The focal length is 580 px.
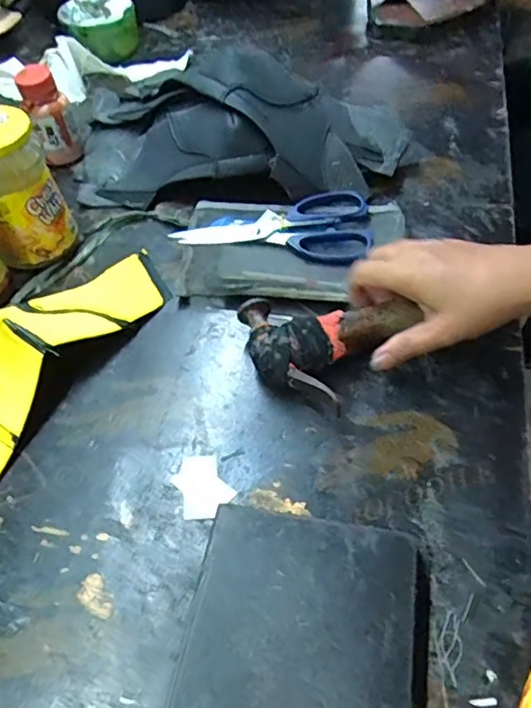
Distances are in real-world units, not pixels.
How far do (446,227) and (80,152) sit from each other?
41.4 centimetres

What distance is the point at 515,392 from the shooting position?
44.4 cm

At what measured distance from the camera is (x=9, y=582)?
0.385 meters

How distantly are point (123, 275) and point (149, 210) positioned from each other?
0.333 feet

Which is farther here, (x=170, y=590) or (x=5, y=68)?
(x=5, y=68)

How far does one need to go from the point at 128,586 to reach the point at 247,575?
8.3 centimetres

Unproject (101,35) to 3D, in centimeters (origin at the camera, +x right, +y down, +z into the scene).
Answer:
(-22.2, -43.1, 77.8)

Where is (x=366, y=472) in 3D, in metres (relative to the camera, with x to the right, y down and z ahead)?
(0.073, 0.085, 0.414)

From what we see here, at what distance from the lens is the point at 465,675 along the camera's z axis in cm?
33.2

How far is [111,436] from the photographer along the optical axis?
449 mm

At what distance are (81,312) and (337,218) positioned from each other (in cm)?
25.1

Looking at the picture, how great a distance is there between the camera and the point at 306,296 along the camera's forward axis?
1.663 ft

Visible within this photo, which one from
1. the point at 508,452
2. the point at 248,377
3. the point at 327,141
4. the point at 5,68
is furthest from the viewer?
the point at 5,68

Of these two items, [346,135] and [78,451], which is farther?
[346,135]

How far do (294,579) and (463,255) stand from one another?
253 mm

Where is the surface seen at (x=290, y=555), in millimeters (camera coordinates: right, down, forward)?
(16, 126, 360)

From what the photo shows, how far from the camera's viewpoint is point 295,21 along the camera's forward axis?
83.7 centimetres

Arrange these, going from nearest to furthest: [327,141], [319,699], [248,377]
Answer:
[319,699] < [248,377] < [327,141]

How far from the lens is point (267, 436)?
439 millimetres

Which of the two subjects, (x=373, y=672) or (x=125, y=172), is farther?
(x=125, y=172)

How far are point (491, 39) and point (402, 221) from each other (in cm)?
42.8

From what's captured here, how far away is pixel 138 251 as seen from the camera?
1.872 ft

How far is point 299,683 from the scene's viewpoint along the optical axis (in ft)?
1.045
